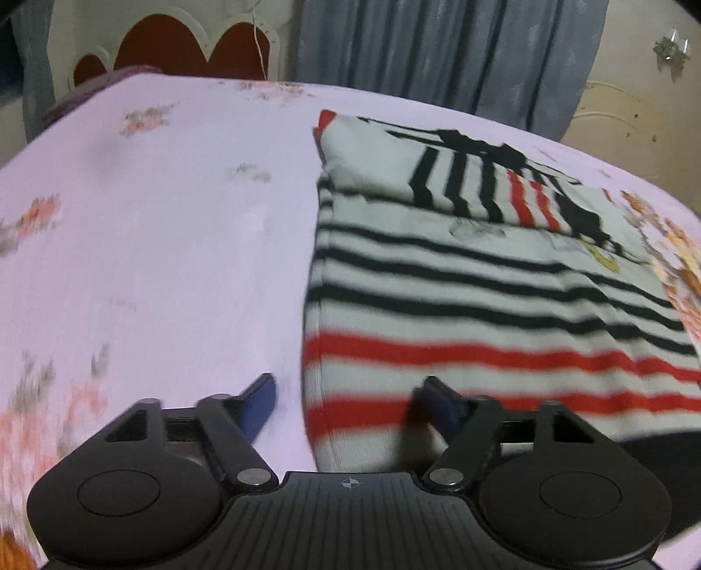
In this picture, how far from the camera is the spot @ [482, 298] in m? Leave out the unit.
=> 0.208
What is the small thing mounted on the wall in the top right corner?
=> A shiny metallic wall fixture
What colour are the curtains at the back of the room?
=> The curtains are grey.
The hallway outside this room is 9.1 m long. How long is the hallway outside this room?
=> The hallway is 9.1 m long.
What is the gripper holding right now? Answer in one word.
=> Nothing
Compute the depth of the pink floral bedsheet @ [154, 246] in camera coordinates. [m] Leave out the unit.
=> 0.202
